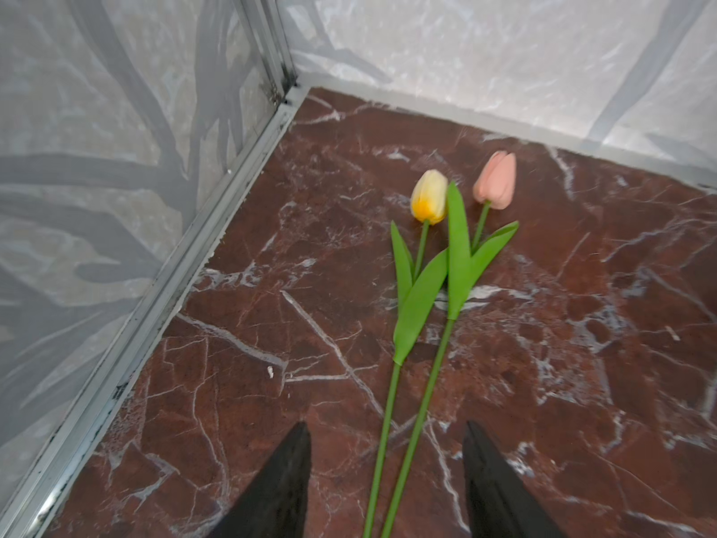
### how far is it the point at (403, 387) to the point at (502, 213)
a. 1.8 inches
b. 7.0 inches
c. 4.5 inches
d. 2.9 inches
b. 7.0 inches

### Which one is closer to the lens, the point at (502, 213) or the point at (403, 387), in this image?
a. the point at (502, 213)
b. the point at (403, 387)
b. the point at (403, 387)

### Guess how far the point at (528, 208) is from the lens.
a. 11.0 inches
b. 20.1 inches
a. 11.0 inches

